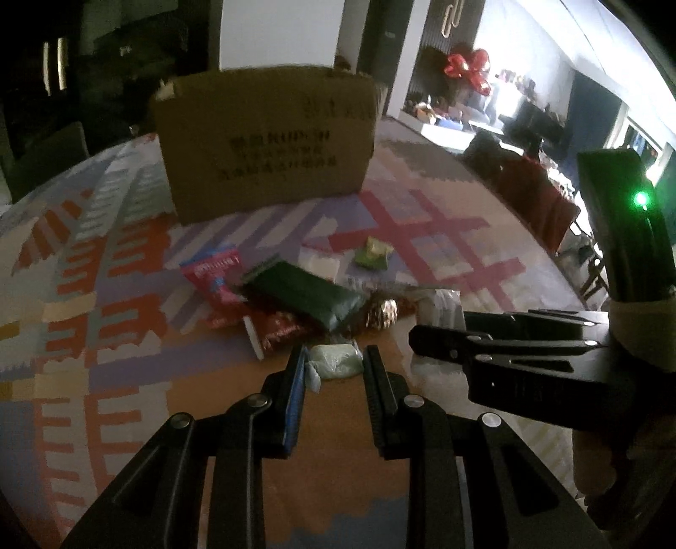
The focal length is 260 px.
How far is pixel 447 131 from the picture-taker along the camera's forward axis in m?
1.983

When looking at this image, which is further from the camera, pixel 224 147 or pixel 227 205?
pixel 227 205

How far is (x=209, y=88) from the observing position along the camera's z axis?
14.9 centimetres

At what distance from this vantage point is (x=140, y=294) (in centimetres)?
19.6

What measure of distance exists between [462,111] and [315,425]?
2.895 m

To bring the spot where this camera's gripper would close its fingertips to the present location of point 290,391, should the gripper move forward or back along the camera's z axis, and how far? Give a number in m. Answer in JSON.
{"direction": "back", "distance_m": 0.050}

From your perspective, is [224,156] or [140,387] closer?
[140,387]

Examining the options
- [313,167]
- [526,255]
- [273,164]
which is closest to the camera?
[273,164]

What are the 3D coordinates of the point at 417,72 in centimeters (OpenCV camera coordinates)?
(78.7, -204.9, 174.7)

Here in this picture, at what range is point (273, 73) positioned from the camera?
161 millimetres

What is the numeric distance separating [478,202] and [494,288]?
197 mm

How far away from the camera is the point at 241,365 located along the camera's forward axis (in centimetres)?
17.7

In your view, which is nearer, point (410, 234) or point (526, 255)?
point (410, 234)

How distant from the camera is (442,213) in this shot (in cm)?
33.6

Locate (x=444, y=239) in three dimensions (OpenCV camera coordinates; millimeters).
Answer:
(136, -59, 299)

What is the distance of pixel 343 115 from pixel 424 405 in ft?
0.855

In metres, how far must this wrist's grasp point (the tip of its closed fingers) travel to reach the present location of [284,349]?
0.072

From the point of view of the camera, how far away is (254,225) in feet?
0.874

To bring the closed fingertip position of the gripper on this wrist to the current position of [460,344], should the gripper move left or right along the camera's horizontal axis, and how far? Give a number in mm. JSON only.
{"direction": "right", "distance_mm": 63}

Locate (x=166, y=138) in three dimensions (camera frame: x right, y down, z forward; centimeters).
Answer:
(-14.9, -13.2, 16.6)

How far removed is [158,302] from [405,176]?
0.385 meters

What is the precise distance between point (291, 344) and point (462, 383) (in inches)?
5.77

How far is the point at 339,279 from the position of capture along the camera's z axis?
236 mm

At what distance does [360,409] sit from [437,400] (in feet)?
0.209

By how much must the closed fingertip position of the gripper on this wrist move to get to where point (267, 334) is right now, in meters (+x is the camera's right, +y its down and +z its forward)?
(-0.048, -0.002, 0.047)

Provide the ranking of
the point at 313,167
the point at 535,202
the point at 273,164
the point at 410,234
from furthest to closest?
the point at 535,202
the point at 410,234
the point at 313,167
the point at 273,164

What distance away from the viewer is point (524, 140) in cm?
237.2
